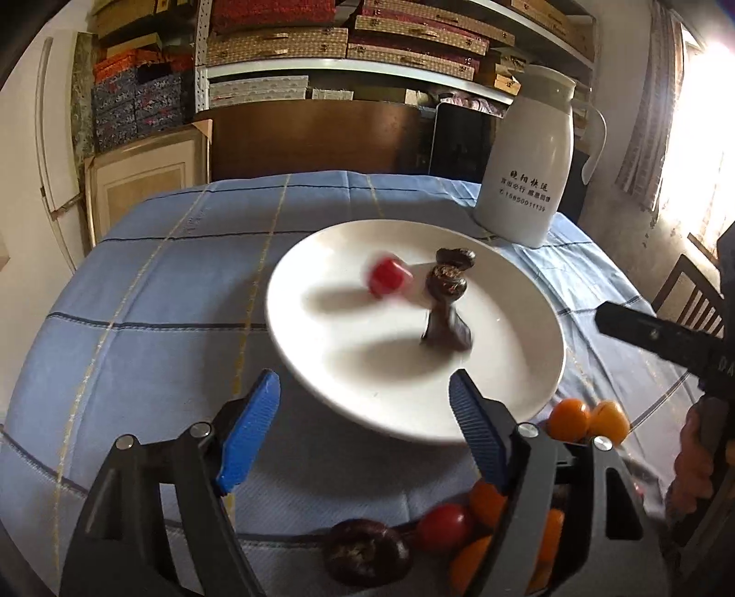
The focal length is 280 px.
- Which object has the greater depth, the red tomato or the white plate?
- The red tomato.
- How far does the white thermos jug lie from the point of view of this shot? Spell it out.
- Thirty-two centimetres.
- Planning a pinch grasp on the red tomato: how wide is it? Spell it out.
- Four centimetres.
